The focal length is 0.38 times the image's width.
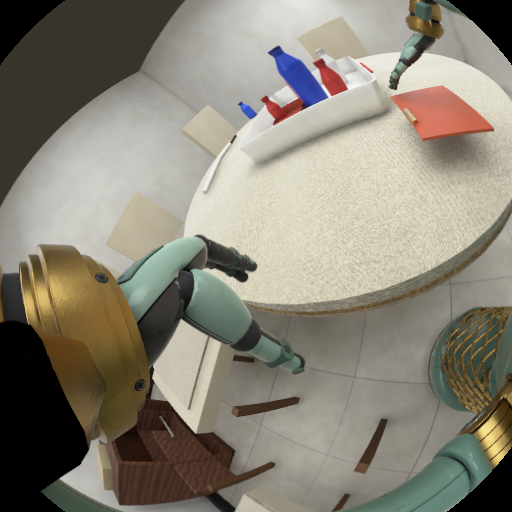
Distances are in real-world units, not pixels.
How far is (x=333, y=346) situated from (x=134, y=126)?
3.340m

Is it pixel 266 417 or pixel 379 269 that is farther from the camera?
pixel 266 417

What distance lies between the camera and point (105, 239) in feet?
5.682

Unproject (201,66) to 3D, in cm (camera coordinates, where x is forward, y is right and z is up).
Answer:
(184.0, -83.5, 290.5)

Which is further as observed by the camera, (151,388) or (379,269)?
(151,388)

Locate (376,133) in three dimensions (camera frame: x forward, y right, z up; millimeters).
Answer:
(296, 257, 262)

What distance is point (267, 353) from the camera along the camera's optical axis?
93 millimetres

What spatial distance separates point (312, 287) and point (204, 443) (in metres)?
1.545

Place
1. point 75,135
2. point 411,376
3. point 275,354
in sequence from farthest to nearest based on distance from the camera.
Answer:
point 75,135 > point 411,376 > point 275,354

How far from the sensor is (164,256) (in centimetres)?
7.7

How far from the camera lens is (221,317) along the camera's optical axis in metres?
0.077

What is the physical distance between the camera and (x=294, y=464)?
1.894 feet

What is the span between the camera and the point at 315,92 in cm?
44.6

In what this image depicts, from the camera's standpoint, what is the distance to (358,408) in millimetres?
597

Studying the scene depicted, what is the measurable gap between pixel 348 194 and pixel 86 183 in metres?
2.608

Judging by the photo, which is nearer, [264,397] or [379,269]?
[379,269]

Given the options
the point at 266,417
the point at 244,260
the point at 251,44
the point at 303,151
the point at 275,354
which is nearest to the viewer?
the point at 275,354

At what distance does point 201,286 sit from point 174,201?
8.858ft

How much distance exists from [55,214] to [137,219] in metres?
1.234

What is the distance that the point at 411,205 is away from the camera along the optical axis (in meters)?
0.200

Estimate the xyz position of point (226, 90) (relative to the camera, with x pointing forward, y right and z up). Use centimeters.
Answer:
(224.1, -46.9, 263.2)

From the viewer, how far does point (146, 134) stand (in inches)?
82.06

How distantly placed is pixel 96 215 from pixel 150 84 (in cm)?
251.4
